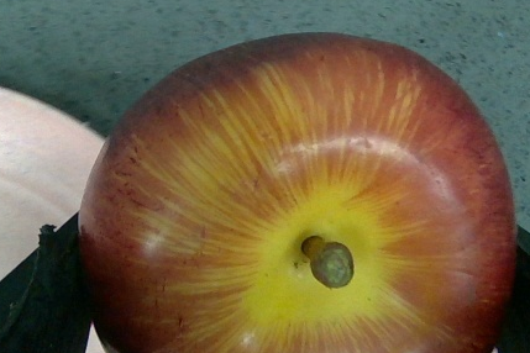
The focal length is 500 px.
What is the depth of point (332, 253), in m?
0.069
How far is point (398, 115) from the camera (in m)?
0.072
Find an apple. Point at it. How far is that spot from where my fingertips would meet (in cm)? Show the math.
Where the fingertips would meet: at (287, 226), depth ≈ 10.2 cm
Apple: at (297, 222), depth ≈ 7.1 cm
Ahead = object depth - fingertip depth = 7.1 - 10.2 = -3.1 cm
Right of the fingertips ≈ -0.2 cm
Down from the fingertips ≈ -0.6 cm
Total distance = sqrt(ahead^2 + right^2 + down^2) = sqrt((-3.1)^2 + (-0.2)^2 + (-0.6)^2) = 3.2 cm
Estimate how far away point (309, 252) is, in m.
0.071
